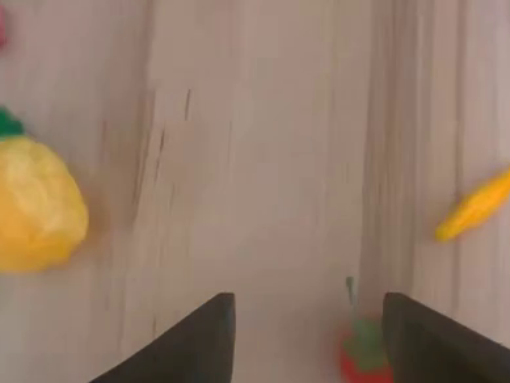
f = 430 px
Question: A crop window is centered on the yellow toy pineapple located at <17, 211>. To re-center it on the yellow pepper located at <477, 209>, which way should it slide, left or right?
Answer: Right.

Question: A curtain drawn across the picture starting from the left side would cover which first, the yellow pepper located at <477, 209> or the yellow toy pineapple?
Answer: The yellow toy pineapple.

